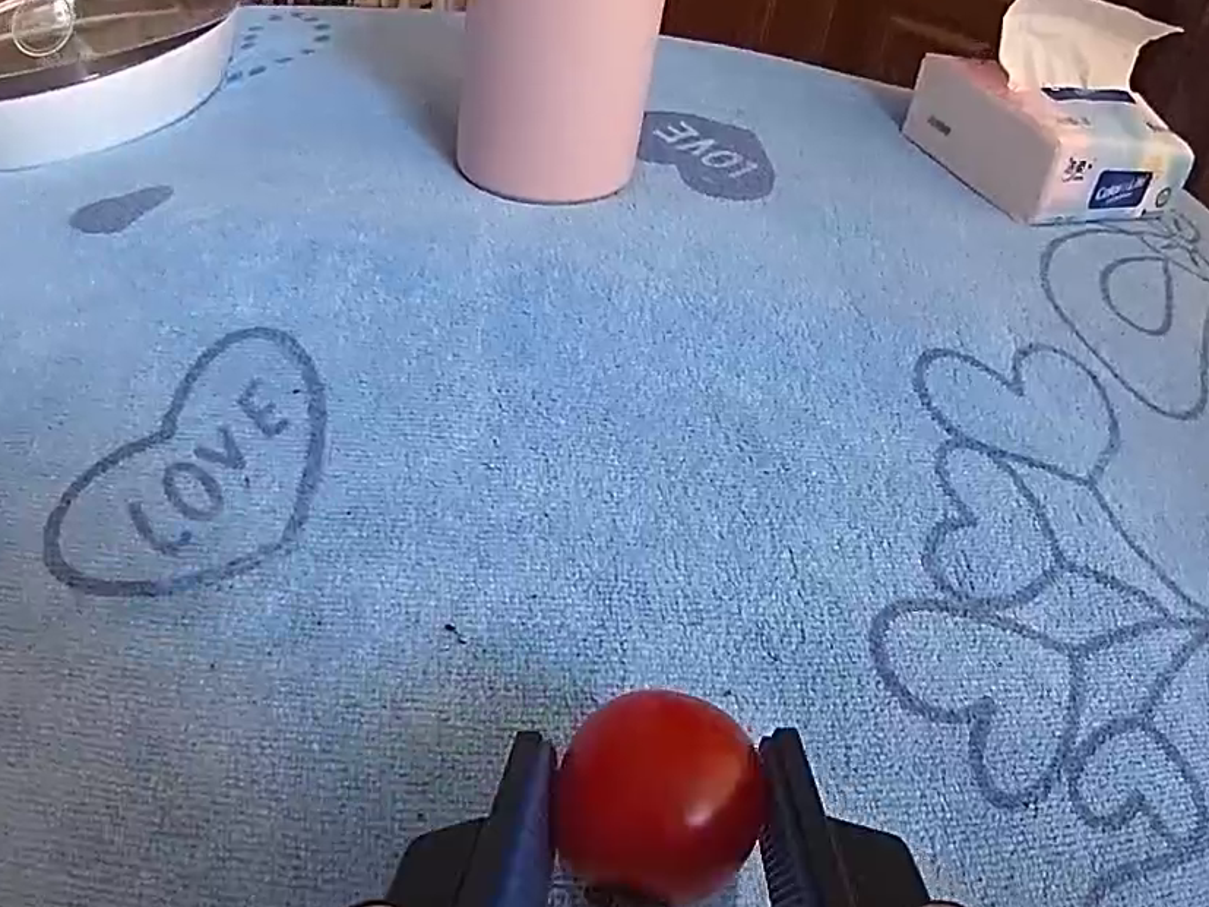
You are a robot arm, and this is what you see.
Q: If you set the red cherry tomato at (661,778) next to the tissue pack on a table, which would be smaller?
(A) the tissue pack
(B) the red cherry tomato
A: (B) the red cherry tomato
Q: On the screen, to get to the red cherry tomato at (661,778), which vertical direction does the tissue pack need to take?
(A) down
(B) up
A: (A) down
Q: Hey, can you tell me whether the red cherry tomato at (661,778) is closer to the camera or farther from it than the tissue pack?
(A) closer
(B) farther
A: (A) closer
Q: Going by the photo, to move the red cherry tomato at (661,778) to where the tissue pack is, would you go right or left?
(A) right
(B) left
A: (A) right
